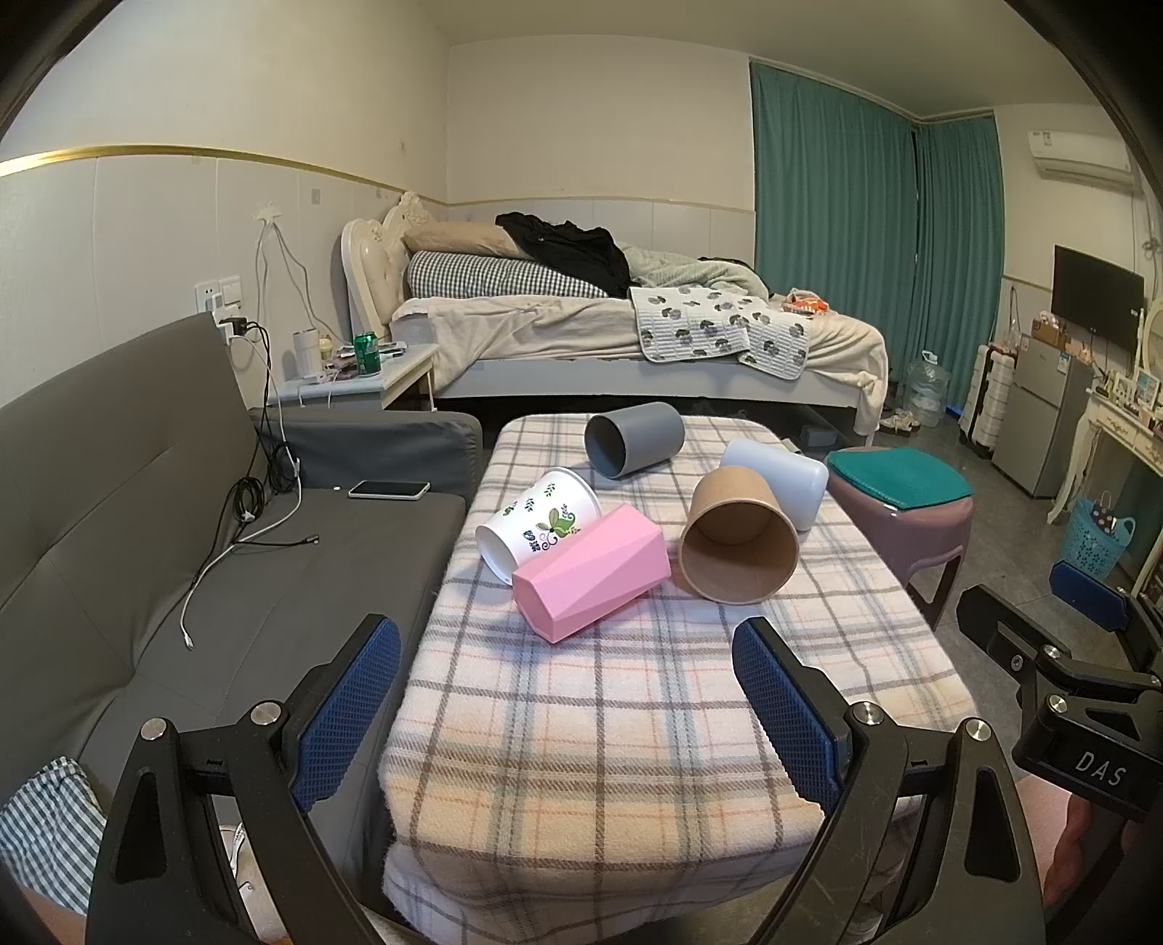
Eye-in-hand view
<question>What's the camera's distance to the grey cup seen at 627,441?</question>
<answer>0.449 m</answer>
<question>What's the overall length of the grey cup seen at 627,441?</question>
<answer>0.115 m</answer>
<question>Would you mind estimating how wide the grey cup seen at 627,441 is?</question>
<answer>0.066 m</answer>
<question>Say which is more distant from the camera: the phone seen at 369,490 or the pink cup seen at 583,578.</question>
<answer>the phone</answer>
